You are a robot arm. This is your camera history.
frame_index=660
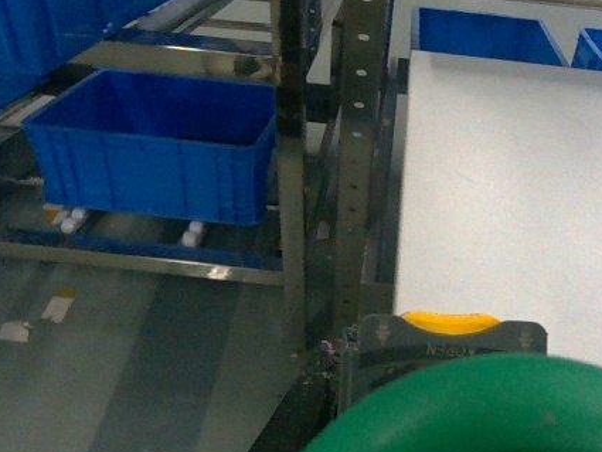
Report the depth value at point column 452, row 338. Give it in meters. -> 0.09m.
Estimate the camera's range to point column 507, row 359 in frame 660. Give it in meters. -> 0.07m.
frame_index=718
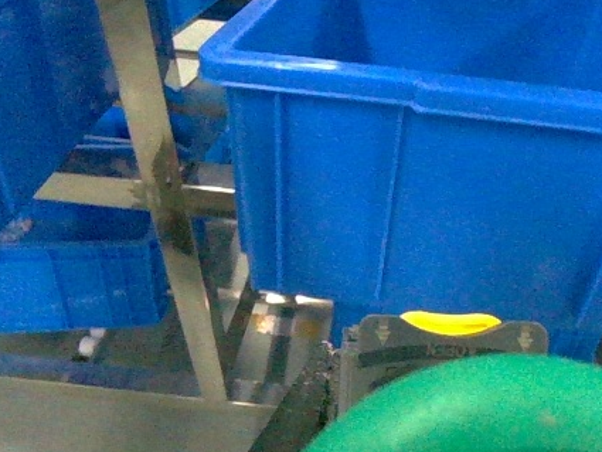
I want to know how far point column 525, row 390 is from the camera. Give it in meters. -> 0.06m.
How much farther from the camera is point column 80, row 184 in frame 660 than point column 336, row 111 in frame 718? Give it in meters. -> 0.79m.
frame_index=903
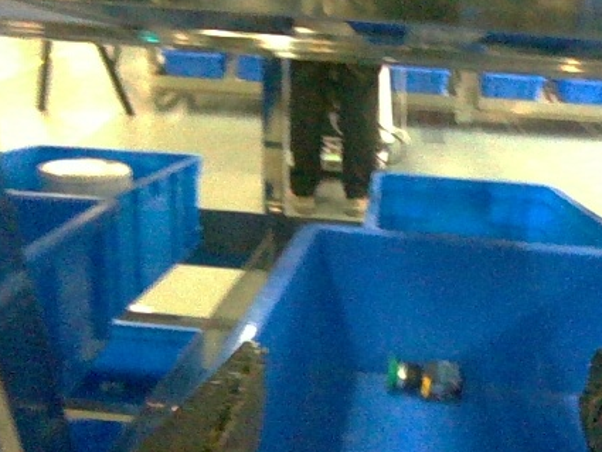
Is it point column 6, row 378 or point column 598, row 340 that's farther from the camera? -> Point column 598, row 340.
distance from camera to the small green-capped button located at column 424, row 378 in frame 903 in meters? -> 0.59m.
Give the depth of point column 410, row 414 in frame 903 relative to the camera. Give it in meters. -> 0.56m.
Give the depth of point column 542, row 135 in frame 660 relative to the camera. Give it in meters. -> 0.49m.
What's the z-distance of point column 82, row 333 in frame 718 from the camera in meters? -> 1.09m.
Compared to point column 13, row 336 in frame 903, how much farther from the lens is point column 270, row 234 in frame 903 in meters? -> 0.72m.
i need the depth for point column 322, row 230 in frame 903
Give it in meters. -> 0.58m.
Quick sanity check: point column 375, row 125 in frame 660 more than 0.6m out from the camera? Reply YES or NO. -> YES.
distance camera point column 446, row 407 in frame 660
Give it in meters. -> 0.07m.
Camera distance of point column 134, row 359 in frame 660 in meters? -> 1.19m.
